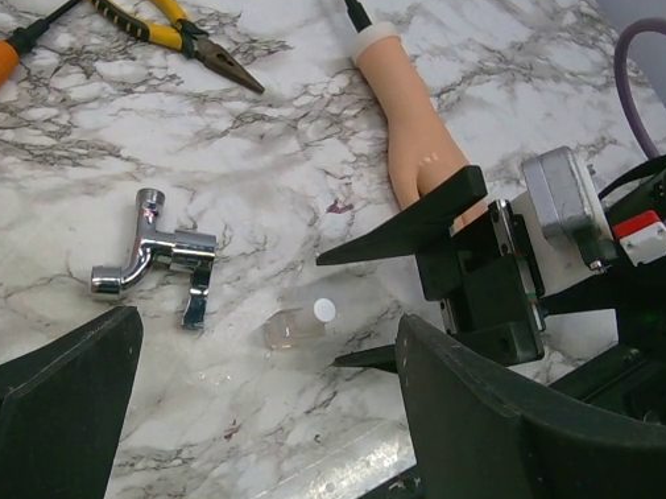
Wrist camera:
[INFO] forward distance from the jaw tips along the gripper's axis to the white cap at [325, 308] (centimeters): 10
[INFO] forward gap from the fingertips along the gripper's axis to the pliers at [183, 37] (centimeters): 34
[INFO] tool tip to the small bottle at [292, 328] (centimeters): 20
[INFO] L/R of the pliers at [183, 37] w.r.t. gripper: left
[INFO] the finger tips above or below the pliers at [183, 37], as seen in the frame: below
